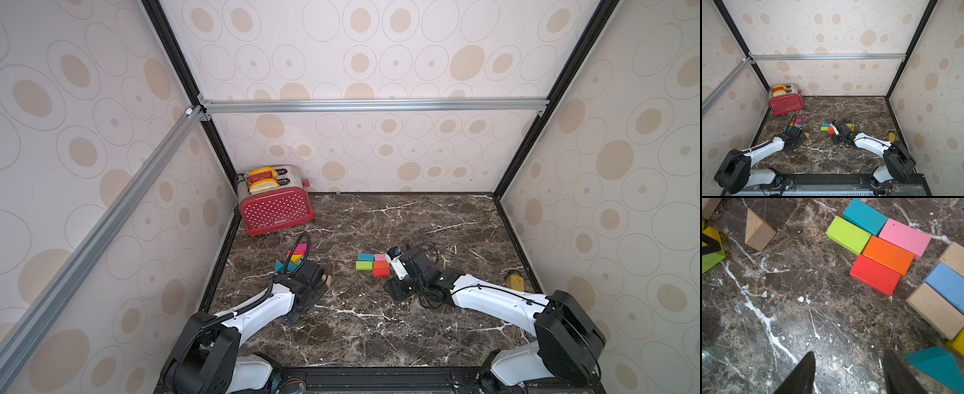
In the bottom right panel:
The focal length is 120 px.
To be in line with the teal wedge at [938, 366], the fingertips should slide 8.5 cm right.
The z-distance from the camera to the teal wedge at [938, 366] is 12.1 cm.
